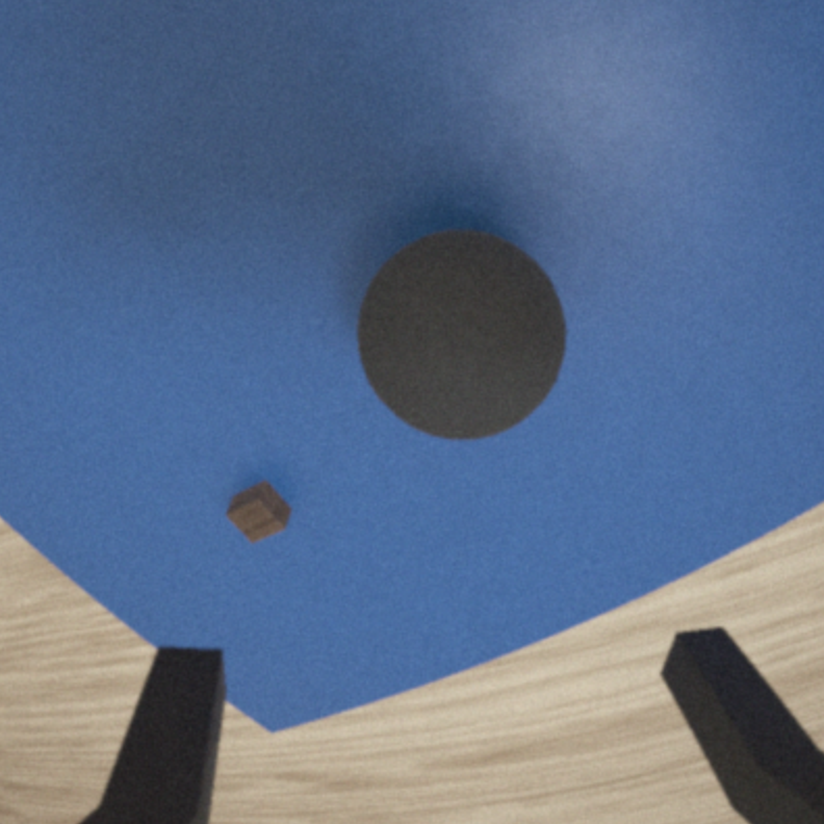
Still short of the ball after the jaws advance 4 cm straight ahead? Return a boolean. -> True
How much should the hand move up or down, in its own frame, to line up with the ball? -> 2.4 cm up.
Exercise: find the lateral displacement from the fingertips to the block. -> 4.6 cm left.
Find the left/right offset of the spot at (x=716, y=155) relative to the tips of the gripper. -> 11.4 cm right.
